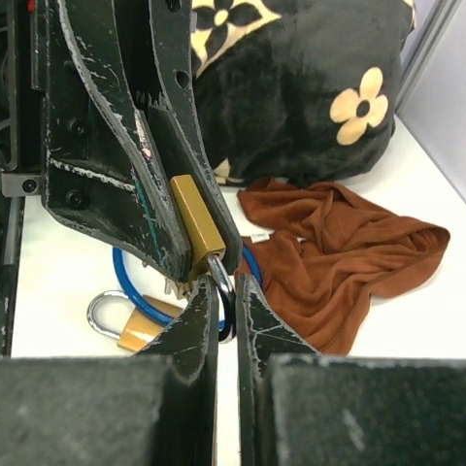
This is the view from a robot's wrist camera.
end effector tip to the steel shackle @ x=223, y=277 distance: 1.6 centimetres
